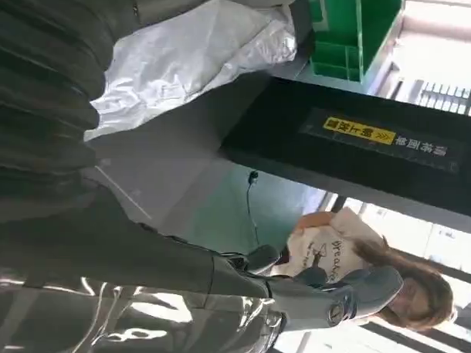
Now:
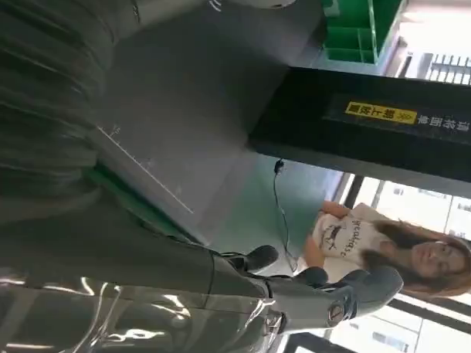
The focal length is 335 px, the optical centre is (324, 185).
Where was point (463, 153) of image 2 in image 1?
[438, 178]
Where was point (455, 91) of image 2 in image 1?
[437, 116]
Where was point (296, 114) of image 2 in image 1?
[272, 125]
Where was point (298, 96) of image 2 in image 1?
[277, 107]
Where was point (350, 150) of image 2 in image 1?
[324, 166]
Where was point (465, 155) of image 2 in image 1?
[440, 180]
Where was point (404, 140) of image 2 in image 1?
[380, 160]
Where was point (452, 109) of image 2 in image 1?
[431, 133]
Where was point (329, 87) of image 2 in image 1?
[309, 101]
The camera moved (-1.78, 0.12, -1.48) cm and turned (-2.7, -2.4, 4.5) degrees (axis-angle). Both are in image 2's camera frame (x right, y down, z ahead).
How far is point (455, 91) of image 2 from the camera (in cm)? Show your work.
Match in image 1: (437, 116)
Lens distortion: small
With the camera's turn undone = (437, 116) rotated by (2.7, 2.4, -4.5) degrees = (448, 89)
Disparity in x = 448 - 455 = -7 px, too small to triangulate
Depth ~ 42.9 cm
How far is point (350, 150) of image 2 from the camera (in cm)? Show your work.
Match in image 1: (324, 166)
Lens distortion: small
With the camera's turn undone = (324, 166) rotated by (2.7, 2.4, -4.5) degrees = (336, 150)
Disparity in x = 336 - 350 = -14 px
Pixels from centre = 336 - 324 = 12 px
Depth = (focal length * move right - pixels from centre * move ahead) / disparity = (335 * (-1.78) - 12 * (-1.48)) / (-14) = (-596.3 - (-17.76)) / (-14) = -578.54 / (-14) = 41.3 cm
